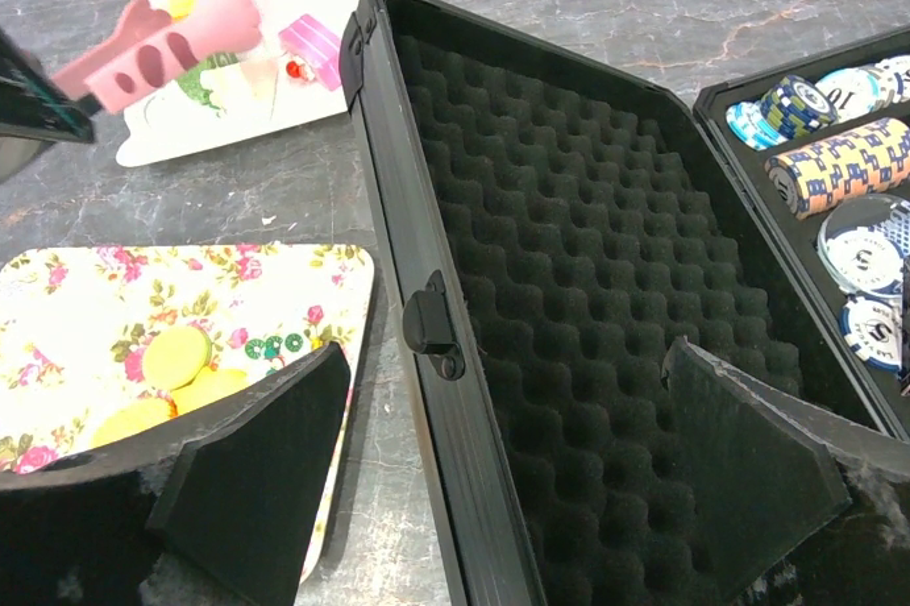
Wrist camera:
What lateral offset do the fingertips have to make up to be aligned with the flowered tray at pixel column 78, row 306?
The lateral move that lines the hand up with the flowered tray at pixel column 78, row 306 is 317mm left.

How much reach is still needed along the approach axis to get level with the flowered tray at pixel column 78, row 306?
Looking down the gripper's axis, the fingertips are behind the flowered tray at pixel column 78, row 306 by 171mm.

